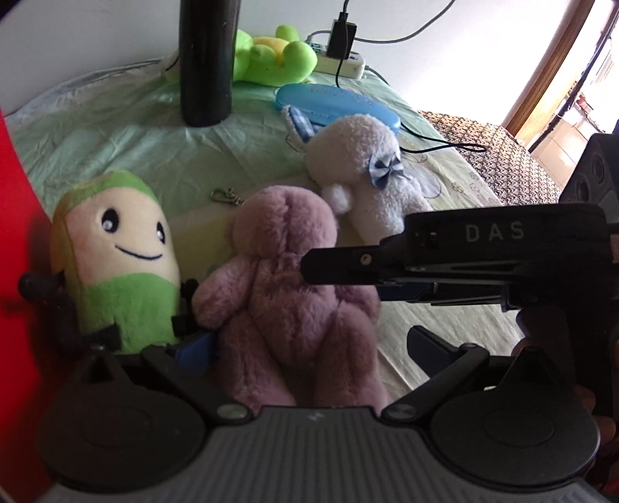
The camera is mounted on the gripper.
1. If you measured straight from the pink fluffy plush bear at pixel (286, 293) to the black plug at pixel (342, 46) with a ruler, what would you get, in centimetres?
approx 42.3 centimetres
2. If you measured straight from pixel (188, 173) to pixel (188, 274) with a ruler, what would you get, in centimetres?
approx 10.1 centimetres
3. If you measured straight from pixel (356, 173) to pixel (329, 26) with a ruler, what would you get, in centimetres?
approx 46.3 centimetres
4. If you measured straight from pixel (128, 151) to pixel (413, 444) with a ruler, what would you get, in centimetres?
approx 30.4 centimetres
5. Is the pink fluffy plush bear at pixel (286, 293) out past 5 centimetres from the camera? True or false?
true
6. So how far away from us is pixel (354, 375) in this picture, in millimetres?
Roughly 129 millimetres from the viewpoint.
